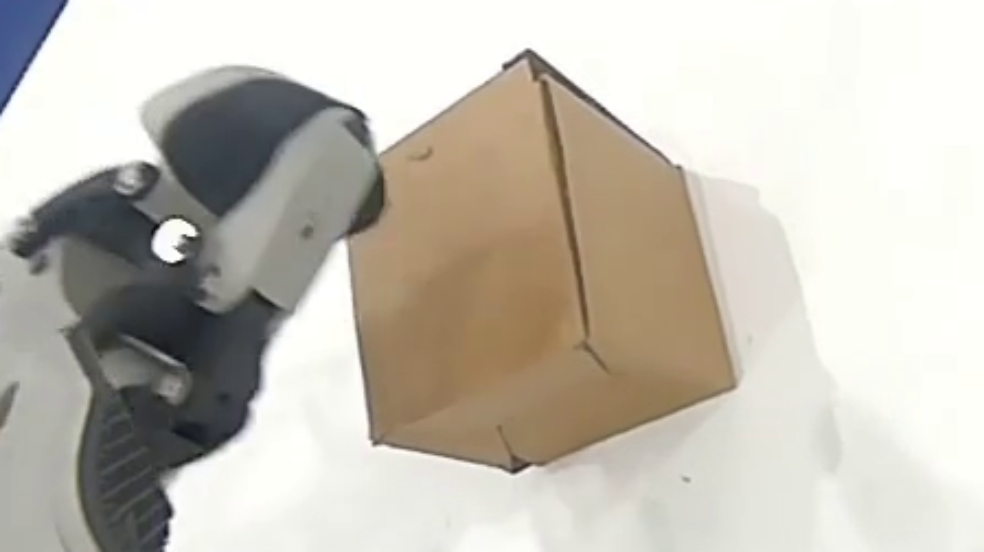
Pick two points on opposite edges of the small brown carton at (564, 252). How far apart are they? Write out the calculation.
Real span ~ 11.1 cm
Endpoints: (353, 302), (701, 220)
Span in the image = sqrt((701 - 353)**2 + (302 - 220)**2) = 358 px
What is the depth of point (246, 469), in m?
0.436
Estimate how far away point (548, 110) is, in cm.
29.7
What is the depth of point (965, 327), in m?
0.287
